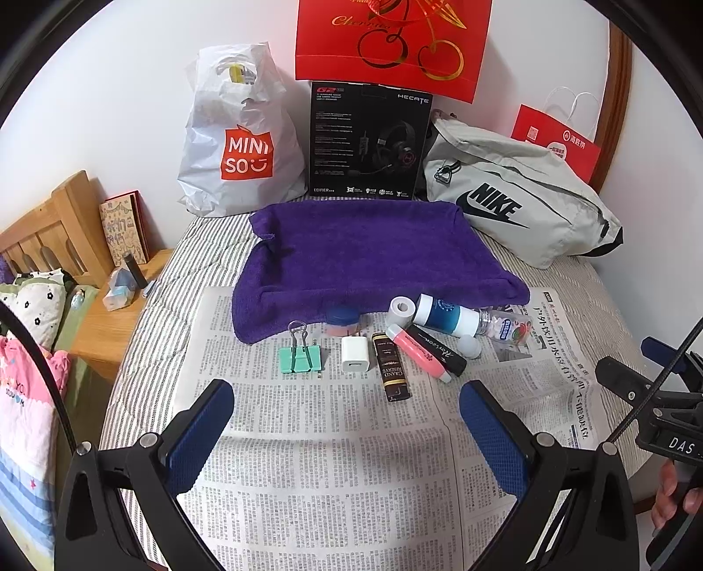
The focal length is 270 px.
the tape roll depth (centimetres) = 30.2
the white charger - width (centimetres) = 2.7
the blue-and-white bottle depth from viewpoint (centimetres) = 28.8
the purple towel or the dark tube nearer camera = dark tube
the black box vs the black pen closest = black pen
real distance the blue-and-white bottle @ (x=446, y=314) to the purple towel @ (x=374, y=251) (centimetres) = 15.7
